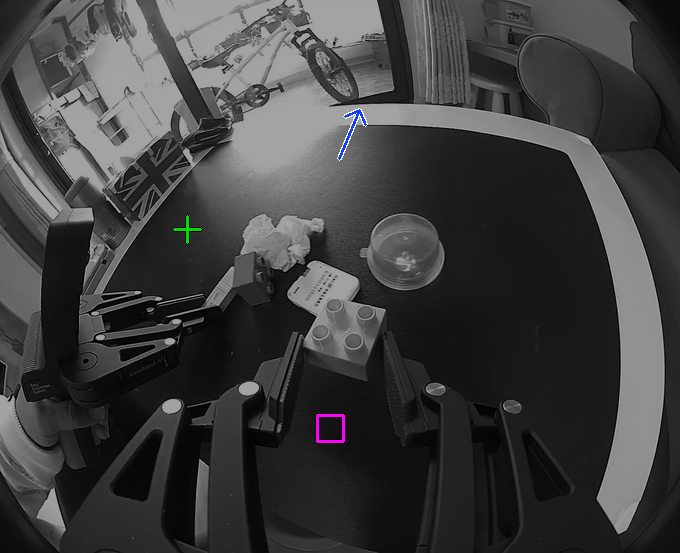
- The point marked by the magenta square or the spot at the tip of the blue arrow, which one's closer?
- The point marked by the magenta square
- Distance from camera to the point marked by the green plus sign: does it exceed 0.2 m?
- Yes
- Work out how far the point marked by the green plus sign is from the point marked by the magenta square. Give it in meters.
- 0.304 m
